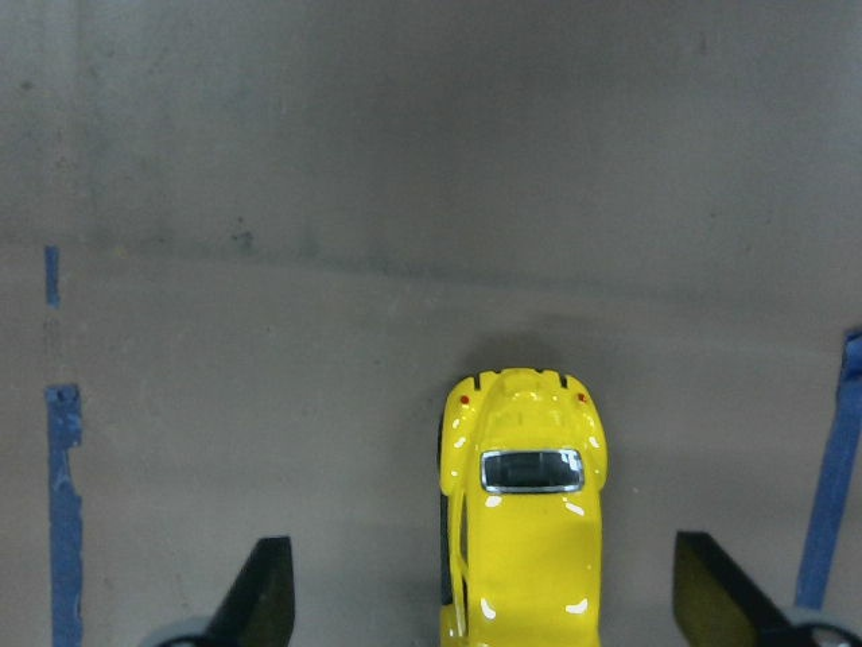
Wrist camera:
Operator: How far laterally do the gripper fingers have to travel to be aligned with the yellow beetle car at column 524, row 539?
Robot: Approximately 10mm to the right.
